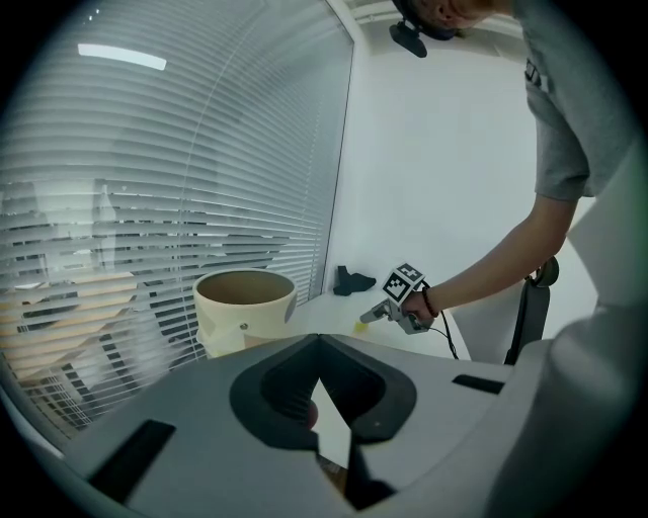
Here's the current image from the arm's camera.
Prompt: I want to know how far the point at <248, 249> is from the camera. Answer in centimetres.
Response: 38.4 cm

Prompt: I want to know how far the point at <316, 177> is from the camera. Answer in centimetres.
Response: 55.2 cm

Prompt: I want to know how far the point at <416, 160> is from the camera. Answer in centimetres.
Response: 64.7 cm

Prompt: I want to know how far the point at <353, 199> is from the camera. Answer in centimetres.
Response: 79.4 cm

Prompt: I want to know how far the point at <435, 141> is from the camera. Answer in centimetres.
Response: 58.2 cm

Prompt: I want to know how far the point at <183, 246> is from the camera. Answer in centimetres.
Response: 24.5 cm

